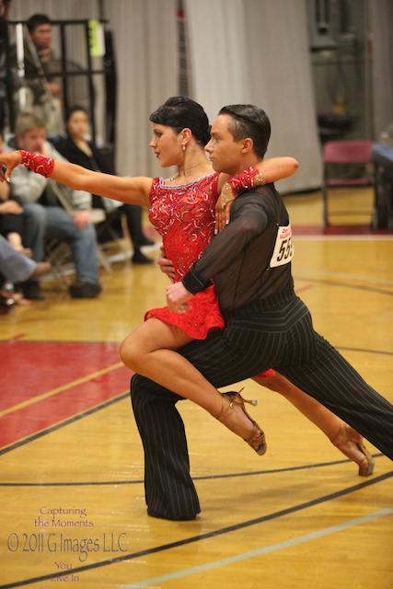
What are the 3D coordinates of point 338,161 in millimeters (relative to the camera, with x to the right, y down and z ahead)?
(1817, -1705, 19800)

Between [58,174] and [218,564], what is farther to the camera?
[58,174]

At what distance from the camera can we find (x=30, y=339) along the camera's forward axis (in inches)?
423

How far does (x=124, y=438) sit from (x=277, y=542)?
2141 millimetres

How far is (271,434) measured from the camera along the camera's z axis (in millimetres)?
7152

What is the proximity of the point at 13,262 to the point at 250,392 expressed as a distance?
12.9 ft

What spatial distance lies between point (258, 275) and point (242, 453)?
1.64m

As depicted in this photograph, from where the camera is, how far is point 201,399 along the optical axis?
17.4 ft

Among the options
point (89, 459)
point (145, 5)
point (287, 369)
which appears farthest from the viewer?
point (145, 5)

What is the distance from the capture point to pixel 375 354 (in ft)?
30.9

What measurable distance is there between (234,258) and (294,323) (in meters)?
0.52

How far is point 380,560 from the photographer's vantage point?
16.1 ft

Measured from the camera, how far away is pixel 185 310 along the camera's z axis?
17.1 ft

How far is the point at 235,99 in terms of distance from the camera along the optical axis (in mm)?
22355

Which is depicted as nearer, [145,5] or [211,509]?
[211,509]

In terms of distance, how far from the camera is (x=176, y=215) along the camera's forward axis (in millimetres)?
5524

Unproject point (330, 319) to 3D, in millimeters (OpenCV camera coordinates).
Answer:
(968, 182, 11126)

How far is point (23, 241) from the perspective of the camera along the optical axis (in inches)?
507

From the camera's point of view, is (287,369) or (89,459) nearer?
(287,369)

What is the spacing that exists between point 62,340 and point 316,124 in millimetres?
16437

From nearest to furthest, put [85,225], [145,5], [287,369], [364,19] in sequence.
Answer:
[287,369] → [85,225] → [145,5] → [364,19]

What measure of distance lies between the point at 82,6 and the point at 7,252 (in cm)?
1117

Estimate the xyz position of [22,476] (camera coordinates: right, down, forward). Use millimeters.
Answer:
(-718, 750, 6372)
